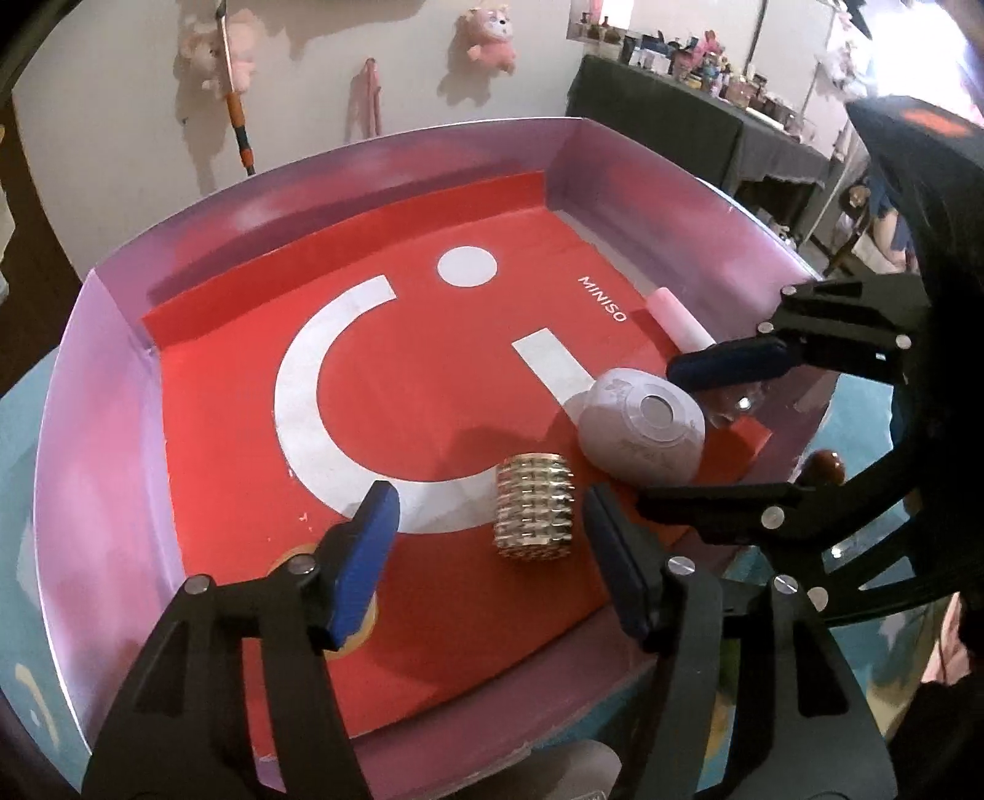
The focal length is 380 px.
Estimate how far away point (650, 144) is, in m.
0.928
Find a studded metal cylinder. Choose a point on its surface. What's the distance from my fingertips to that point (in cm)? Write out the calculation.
Where the fingertips would meet: pixel (488, 491), depth: about 13.1 cm
Studded metal cylinder: pixel (534, 506), depth: about 10.9 cm
Ahead = object depth - fingertip depth = 10.9 - 13.1 = -2.2 cm
Right of the fingertips: about 1.4 cm
Down from the fingertips: about -0.1 cm
Total distance = sqrt(ahead^2 + right^2 + down^2) = sqrt((-2.2)^2 + 1.4^2 + (-0.1)^2) = 2.6 cm
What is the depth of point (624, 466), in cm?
12.3
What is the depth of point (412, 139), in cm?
16.4
